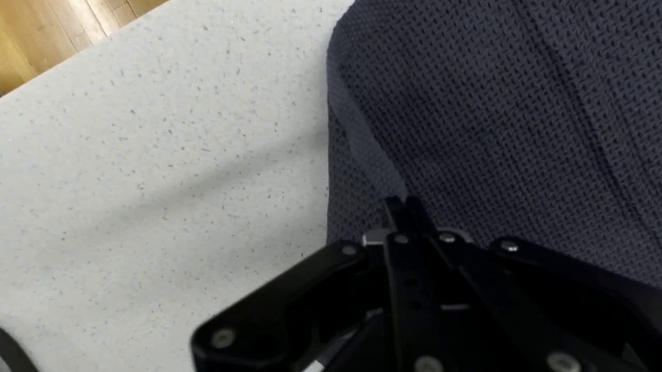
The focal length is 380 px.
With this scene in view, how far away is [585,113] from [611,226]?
68mm

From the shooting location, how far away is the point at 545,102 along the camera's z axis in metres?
0.198

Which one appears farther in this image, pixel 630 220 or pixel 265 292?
pixel 630 220

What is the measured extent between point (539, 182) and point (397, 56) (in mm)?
105

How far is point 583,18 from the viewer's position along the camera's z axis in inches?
7.31

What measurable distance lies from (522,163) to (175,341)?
30.6cm

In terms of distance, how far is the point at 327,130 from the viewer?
0.786 ft

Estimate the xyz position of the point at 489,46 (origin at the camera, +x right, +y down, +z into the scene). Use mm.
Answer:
(80, -69, 194)

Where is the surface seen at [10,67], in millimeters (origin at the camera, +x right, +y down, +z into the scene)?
(-1063, -374, 1239)

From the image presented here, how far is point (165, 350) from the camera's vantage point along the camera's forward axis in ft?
1.085

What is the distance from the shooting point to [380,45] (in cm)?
20.4

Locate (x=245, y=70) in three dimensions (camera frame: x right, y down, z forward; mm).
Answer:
(-55, -69, 234)

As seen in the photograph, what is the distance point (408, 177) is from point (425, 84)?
0.054m

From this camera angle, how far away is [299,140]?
245 mm

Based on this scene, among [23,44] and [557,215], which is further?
[23,44]

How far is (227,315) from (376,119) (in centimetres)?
15.0

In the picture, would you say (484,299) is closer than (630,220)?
Yes

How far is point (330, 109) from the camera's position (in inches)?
8.75

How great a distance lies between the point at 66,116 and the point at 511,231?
0.303 m

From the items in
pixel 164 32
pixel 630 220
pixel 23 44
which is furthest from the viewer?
pixel 23 44

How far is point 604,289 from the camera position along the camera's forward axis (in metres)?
0.099

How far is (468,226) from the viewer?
22.2 cm

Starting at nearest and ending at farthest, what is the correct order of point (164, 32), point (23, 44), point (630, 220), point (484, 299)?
point (484, 299) < point (630, 220) < point (164, 32) < point (23, 44)
